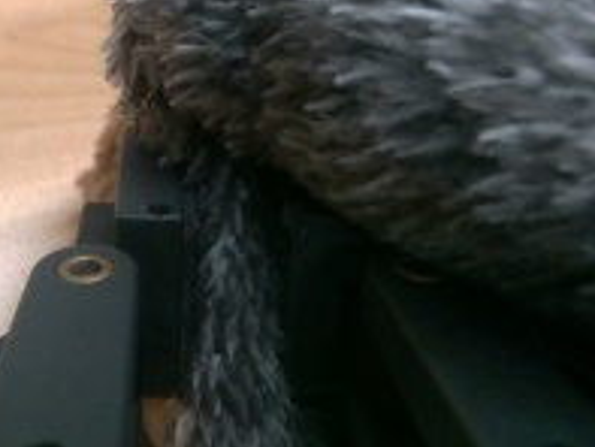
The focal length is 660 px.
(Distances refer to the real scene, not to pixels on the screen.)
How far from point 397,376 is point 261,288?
24mm

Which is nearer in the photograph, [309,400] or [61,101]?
[309,400]

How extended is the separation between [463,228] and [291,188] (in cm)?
2.7

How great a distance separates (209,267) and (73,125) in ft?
0.335

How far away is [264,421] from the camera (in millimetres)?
84

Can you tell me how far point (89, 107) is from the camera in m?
0.177

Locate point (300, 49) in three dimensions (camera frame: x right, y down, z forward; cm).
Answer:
(0.0, -2.0, 7.6)

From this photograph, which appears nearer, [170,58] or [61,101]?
[170,58]

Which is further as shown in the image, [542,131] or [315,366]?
[315,366]

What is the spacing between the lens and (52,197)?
16.0 centimetres

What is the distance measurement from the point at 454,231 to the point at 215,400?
1.42 inches

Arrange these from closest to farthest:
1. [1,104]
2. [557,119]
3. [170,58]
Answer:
1. [557,119]
2. [170,58]
3. [1,104]

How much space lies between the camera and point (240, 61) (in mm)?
83

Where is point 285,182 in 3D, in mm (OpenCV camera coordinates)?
(-2, -6, 92)

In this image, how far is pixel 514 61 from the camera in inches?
2.64

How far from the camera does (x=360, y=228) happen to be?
0.278 ft

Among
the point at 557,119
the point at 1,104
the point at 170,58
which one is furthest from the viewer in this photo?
the point at 1,104

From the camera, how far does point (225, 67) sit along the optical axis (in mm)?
84

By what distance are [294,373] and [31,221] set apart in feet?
0.309

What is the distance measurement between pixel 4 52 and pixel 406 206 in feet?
0.465

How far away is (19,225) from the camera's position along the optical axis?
153 mm

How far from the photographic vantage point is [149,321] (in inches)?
3.38

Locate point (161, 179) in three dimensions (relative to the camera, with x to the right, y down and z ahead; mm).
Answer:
(-19, -6, 91)
